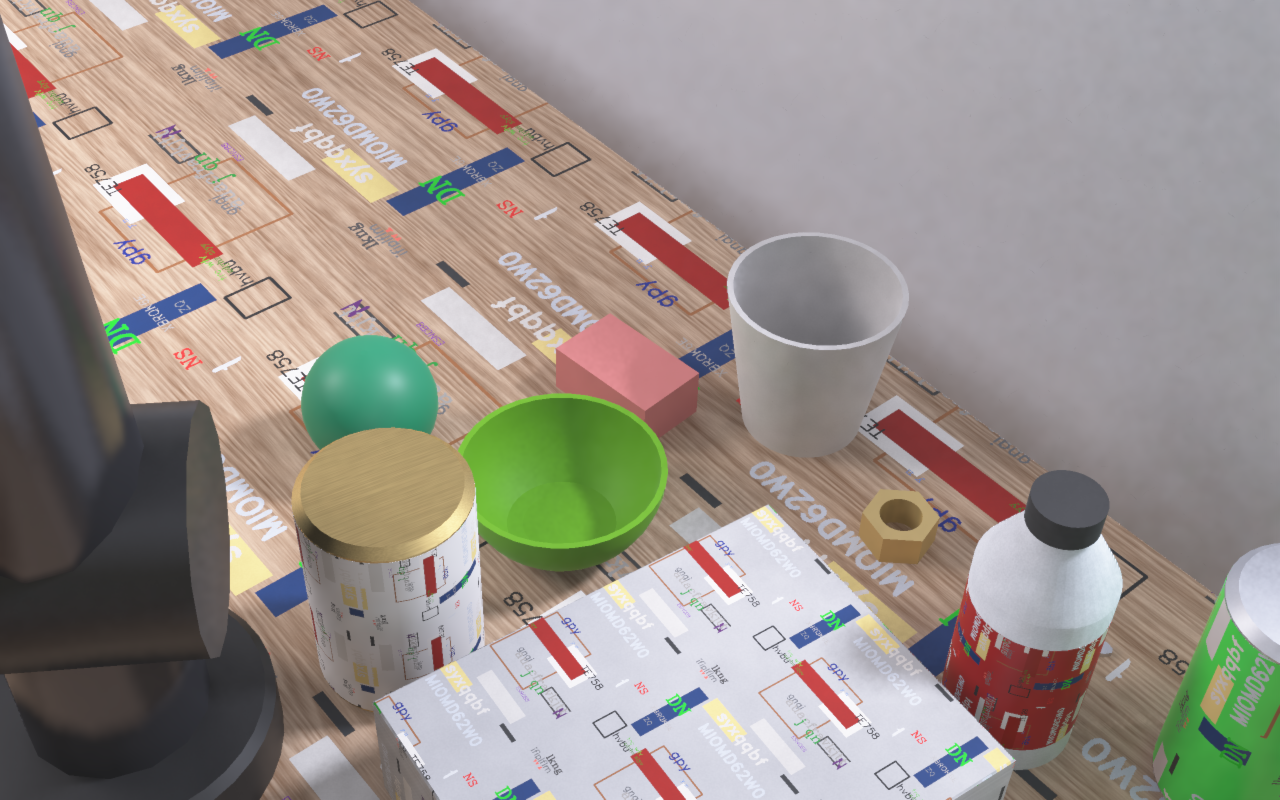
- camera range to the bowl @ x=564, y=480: 814 mm
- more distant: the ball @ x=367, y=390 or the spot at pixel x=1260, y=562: The ball @ x=367, y=390
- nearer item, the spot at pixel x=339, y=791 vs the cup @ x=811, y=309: The spot at pixel x=339, y=791
